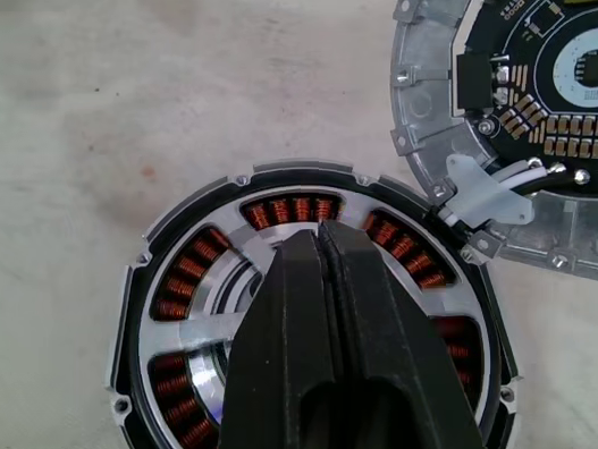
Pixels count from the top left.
How far into the scene is the motor housing near <212, 331>, counting from the camera?
It's about 10.9 centimetres away.
Is the gap between the camera and the spoked rotor near <218, 303> smaller than 21 centimetres? Answer yes or no.
yes
depth of the spot at pixel <2, 115>
The camera is 16.6 centimetres from the spot at pixel <2, 115>.
Need depth of the spot at pixel <448, 331> from the camera.
The camera is 11.0 centimetres from the spot at pixel <448, 331>.
Of the spot at pixel <195, 106> and the spot at pixel <412, 159>, which has the smaller depth?
The spot at pixel <412, 159>, by the look of it.
